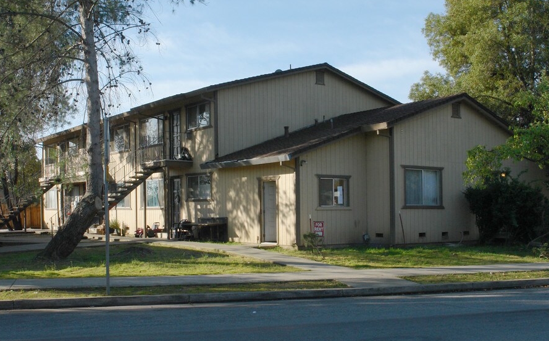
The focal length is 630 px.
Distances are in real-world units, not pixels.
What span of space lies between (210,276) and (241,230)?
28.9 feet

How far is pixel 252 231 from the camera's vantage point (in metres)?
22.6

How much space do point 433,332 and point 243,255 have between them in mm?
10564

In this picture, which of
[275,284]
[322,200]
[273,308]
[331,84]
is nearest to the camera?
[273,308]

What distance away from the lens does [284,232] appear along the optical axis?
69.2 ft

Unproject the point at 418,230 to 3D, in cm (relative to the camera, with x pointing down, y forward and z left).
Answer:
(212, 2189, -505)

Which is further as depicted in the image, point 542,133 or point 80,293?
point 542,133

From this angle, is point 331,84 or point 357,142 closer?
point 357,142

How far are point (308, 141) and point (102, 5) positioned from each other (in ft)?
26.8

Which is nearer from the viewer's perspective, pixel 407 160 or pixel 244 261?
pixel 244 261

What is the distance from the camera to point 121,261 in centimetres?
1807

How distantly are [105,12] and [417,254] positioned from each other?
11.8 meters

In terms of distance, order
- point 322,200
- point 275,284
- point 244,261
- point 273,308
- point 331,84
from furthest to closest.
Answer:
point 331,84, point 322,200, point 244,261, point 275,284, point 273,308

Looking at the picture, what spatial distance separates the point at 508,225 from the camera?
857 inches

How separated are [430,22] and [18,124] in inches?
924

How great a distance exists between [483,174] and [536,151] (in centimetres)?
137

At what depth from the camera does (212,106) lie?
2420 centimetres

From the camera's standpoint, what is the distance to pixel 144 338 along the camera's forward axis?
8.36 metres

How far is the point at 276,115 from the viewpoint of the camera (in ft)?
84.0

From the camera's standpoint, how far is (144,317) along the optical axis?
33.2ft

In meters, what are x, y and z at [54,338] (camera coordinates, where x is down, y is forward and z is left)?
(2.25, 8.47, 2.94)

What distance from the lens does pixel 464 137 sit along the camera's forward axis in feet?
78.1

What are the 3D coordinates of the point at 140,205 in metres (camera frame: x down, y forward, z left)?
(1.63, 29.76, 6.33)
